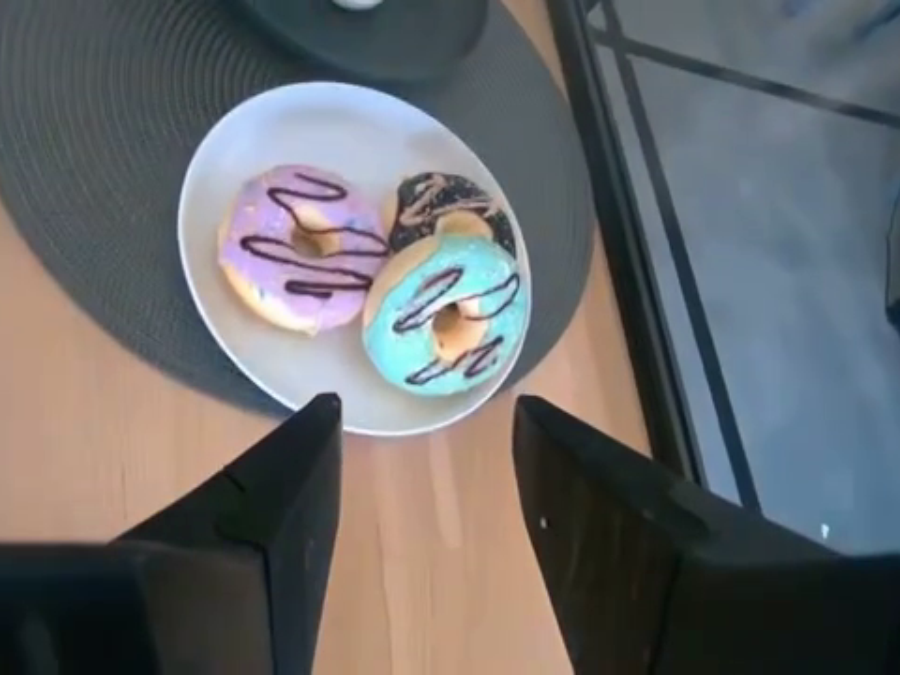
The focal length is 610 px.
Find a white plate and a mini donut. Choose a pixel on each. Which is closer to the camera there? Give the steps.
White plate: at (329, 124), depth ≈ 34.1 cm
Mini donut: at (445, 308), depth ≈ 29.0 cm
Comparison: 29.0 < 34.1
Closer to the camera: mini donut
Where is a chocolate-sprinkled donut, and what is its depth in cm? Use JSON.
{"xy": [437, 205], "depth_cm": 33.3}
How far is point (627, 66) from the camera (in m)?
2.111
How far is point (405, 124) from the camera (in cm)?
35.7
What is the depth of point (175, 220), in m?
0.299
